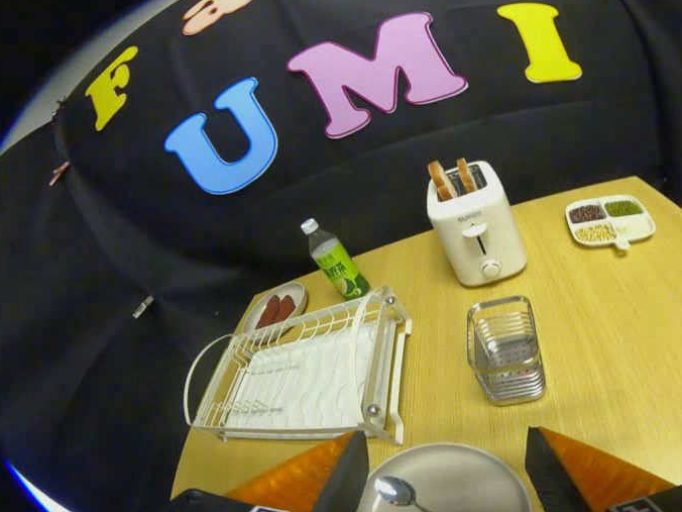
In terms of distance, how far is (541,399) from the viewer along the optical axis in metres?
0.272

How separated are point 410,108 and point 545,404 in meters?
0.707

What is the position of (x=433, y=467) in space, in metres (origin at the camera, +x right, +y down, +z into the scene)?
(0.082, 0.255, 0.273)

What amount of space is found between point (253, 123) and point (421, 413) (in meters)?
0.783

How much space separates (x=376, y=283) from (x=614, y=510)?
2.098 feet

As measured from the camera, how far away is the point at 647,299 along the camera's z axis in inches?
11.20

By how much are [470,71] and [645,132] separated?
509mm

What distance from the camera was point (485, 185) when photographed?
472 mm

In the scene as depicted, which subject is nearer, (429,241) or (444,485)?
(444,485)

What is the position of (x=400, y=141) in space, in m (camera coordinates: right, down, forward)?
(0.118, -0.308, 0.727)

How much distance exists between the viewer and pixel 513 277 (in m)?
0.469

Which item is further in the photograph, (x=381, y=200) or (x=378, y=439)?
(x=381, y=200)

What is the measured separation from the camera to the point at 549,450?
0.085m

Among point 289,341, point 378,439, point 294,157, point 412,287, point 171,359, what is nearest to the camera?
point 378,439

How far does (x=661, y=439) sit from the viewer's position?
0.144 m

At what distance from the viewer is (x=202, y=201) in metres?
0.883

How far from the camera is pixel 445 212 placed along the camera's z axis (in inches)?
17.84

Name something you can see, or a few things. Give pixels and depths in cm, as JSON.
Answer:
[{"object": "plate", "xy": [478, 482], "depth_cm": 22.8}, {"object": "toaster", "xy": [476, 224], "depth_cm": 43.1}]
